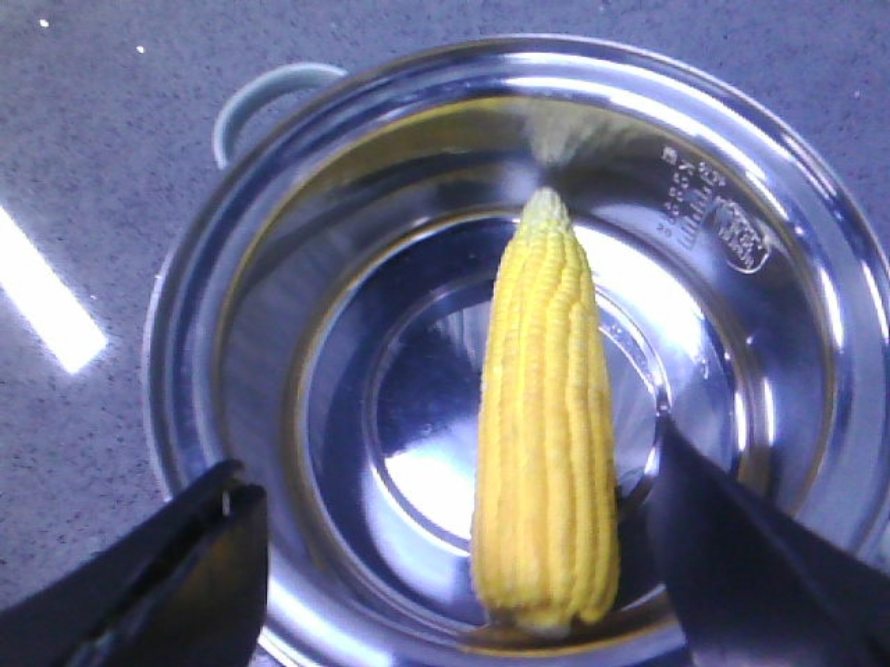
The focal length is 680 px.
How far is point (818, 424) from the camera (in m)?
0.209
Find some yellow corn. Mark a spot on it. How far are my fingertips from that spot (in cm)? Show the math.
Where the fingertips would meet: at (457, 505), depth ≈ 11.7 cm
Yellow corn: at (545, 445), depth ≈ 23.1 cm
Ahead = object depth − fingertip depth = 23.1 − 11.7 = 11.4 cm
Right of the fingertips ≈ 3.2 cm
Down from the fingertips ≈ 1.1 cm
Total distance = √(ahead² + right² + down²) = √(11.4² + 3.2² + 1.1²) = 11.9 cm
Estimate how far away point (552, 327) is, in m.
0.256
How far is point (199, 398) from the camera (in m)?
0.223
